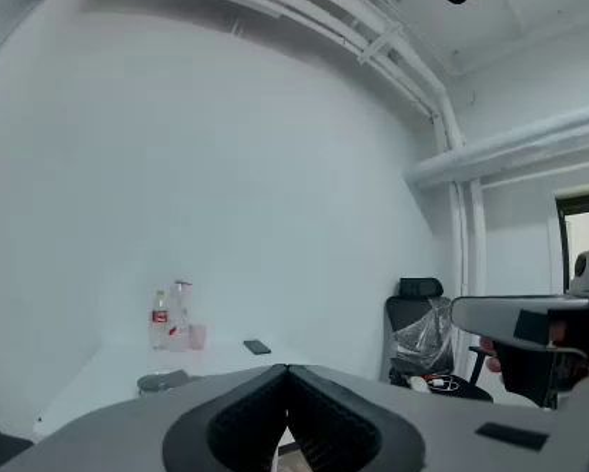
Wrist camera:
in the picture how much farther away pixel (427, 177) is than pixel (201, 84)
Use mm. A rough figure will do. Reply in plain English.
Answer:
801 millimetres behind.
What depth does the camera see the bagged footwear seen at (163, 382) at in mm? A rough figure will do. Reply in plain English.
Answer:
Approximately 445 millimetres.
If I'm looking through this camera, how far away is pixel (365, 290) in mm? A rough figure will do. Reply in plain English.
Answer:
Depth: 1425 millimetres.
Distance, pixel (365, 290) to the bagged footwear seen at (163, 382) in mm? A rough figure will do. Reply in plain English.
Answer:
Best guess: 1301 millimetres.
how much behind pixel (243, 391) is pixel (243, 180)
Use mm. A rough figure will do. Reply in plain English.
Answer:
Pixel (243, 180) is farther by 1006 millimetres.
